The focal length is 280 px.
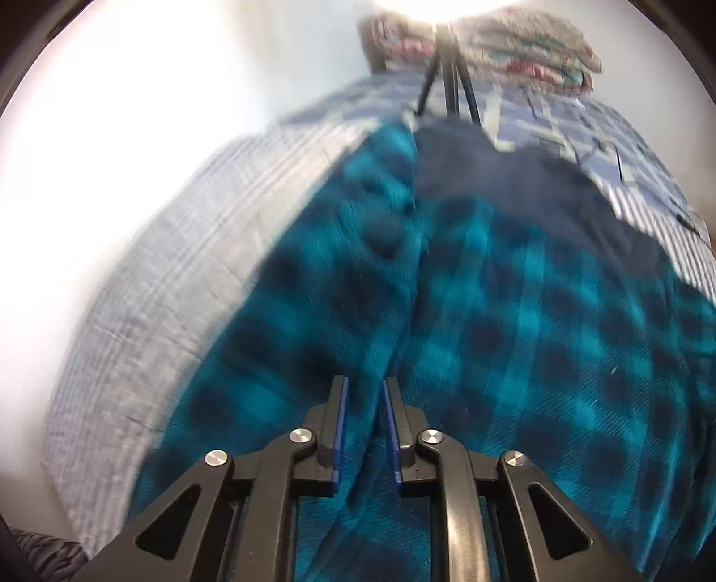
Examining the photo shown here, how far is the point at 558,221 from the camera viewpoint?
7.90 inches

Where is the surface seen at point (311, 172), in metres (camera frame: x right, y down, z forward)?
(-0.057, -0.167, 0.309)

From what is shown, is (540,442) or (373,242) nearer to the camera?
(540,442)

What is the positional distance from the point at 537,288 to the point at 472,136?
22.0 cm

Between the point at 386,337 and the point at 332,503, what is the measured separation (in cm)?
10.2

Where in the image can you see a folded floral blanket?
(492, 40)

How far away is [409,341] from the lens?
167 millimetres

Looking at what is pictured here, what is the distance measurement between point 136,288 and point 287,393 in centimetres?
27.3

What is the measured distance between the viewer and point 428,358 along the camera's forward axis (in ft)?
0.53

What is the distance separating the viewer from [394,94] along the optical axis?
0.51 m

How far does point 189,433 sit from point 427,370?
16.0cm

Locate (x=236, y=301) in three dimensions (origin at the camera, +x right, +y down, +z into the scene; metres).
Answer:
(-0.104, -0.004, 0.221)

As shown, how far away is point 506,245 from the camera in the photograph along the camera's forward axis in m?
0.20

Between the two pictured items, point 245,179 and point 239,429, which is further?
point 245,179

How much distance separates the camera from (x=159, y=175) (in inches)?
13.28

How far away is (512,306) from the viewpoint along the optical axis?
0.561ft

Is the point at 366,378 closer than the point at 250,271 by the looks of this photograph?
Yes

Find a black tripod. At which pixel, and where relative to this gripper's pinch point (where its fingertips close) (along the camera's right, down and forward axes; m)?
(447, 85), offset (0.135, -0.372, 0.170)

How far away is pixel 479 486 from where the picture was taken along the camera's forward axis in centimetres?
6.2
